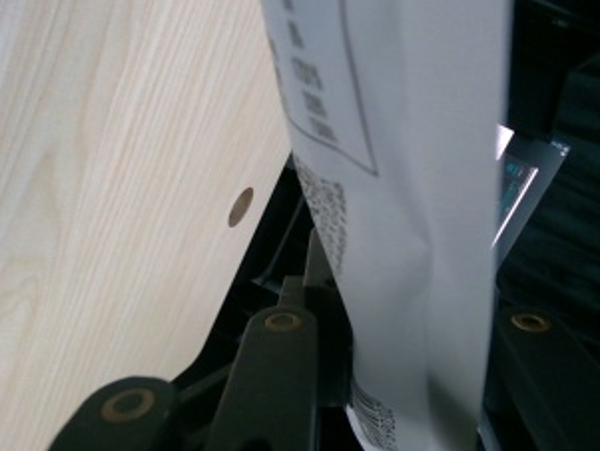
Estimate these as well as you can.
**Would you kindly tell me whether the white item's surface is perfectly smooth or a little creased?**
A little creased

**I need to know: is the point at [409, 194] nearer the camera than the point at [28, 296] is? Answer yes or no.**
yes

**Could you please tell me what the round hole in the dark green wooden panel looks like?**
The panel with the hole is actually a pale, light wood colour rather than dark green, and the hole looks like a dark oval.

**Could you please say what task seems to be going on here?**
Gripping or handling a white printed package

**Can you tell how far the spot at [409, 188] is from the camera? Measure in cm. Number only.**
5.9

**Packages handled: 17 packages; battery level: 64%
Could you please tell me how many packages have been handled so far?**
17 packages

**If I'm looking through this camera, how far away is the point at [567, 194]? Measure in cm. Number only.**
170.6

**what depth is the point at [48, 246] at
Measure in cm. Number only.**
25.0

